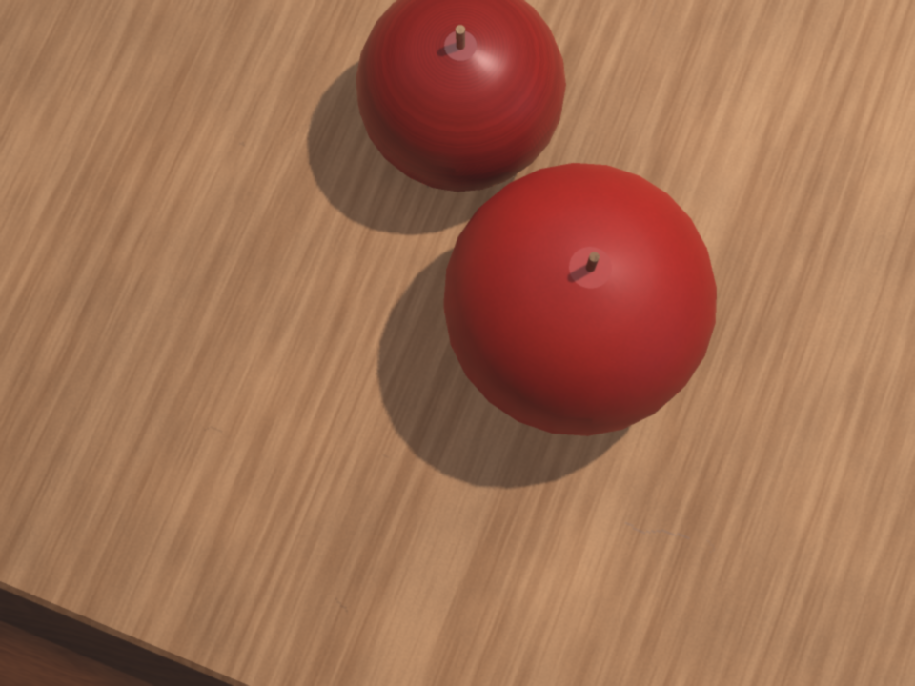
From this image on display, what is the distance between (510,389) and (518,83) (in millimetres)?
85

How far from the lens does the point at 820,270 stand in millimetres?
403

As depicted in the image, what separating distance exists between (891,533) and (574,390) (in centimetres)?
11.8

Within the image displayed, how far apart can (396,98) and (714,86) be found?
113mm

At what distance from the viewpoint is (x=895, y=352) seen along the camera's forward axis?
15.66 inches

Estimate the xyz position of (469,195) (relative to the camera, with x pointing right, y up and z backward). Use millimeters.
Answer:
(4, 46, -409)

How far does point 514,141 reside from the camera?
36.7 centimetres

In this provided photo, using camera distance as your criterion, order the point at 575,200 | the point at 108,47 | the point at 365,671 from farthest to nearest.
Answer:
the point at 108,47 > the point at 365,671 > the point at 575,200

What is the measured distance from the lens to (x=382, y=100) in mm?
366

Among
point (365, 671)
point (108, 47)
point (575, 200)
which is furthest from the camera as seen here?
point (108, 47)

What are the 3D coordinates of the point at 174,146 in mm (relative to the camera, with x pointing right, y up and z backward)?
(-89, 62, -412)

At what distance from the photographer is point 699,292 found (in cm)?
34.2

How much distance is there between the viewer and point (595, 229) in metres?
0.335

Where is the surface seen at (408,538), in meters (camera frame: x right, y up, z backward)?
(-0.015, -0.058, -0.387)

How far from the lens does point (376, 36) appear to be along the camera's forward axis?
14.55 inches

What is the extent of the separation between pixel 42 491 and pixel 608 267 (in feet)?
0.604

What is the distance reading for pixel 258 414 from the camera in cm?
39.5

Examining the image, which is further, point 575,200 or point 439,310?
point 439,310

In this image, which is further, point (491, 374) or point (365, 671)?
point (365, 671)

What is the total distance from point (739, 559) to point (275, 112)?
0.198 m

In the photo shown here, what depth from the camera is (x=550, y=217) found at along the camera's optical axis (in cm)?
33.7

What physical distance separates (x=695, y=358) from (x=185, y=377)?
15.4 centimetres
